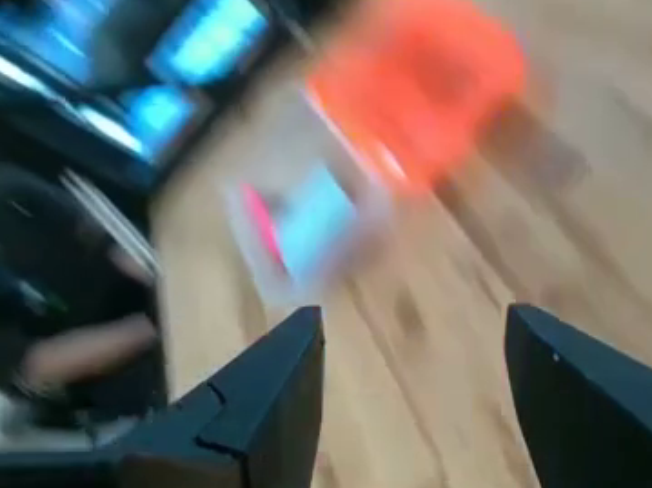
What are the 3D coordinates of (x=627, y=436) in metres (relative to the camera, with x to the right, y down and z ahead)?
(0.034, 0.022, 0.065)

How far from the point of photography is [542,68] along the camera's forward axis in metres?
0.405

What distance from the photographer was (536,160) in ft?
1.219

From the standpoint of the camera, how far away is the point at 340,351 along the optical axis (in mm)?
427

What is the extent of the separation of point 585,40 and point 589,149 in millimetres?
92

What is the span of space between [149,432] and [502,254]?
32.3cm

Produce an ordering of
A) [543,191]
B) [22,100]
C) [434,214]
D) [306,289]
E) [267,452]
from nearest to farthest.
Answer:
[267,452] → [543,191] → [434,214] → [306,289] → [22,100]

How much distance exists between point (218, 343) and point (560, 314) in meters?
0.324

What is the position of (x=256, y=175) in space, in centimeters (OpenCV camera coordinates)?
(-7.1, -7.3, 63.1)

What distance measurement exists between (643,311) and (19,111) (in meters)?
0.684

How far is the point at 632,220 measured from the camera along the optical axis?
30.7cm

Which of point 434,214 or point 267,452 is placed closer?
point 267,452

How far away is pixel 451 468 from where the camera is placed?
32.2cm

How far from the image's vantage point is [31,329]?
0.913m

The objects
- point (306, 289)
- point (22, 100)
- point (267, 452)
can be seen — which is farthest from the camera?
point (22, 100)

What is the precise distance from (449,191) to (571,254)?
0.373 feet

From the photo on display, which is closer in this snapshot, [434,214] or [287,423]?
[287,423]

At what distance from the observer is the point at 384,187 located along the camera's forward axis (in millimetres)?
449

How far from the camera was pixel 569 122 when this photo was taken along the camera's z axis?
1.203 feet

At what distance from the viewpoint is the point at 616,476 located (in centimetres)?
6.8

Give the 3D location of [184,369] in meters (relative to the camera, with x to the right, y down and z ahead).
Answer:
(-0.132, 0.117, 0.569)

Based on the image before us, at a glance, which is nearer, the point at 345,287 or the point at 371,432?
the point at 371,432

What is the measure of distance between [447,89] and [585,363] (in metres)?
0.417
